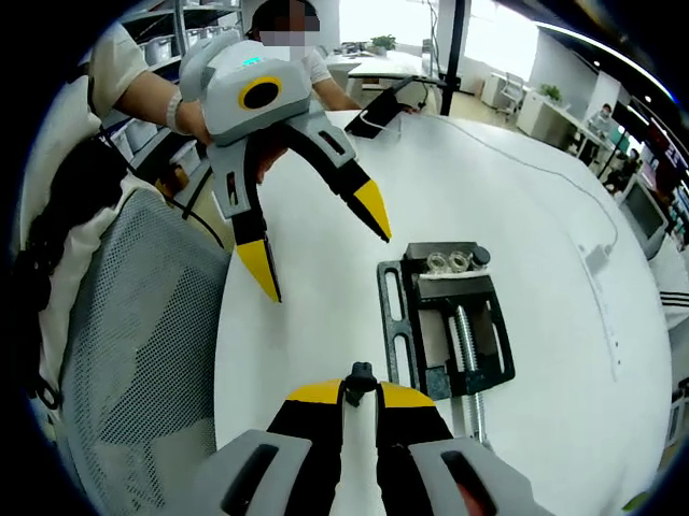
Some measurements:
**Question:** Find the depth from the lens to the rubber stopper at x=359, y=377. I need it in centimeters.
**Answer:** 12.0

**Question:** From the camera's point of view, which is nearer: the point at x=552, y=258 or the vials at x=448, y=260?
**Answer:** vials at x=448, y=260

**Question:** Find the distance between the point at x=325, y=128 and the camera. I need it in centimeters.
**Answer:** 15.2

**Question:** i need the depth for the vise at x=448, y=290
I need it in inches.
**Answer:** 7.6

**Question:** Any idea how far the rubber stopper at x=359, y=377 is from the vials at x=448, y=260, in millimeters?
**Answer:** 142

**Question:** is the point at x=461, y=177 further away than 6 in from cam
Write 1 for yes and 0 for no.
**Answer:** 1

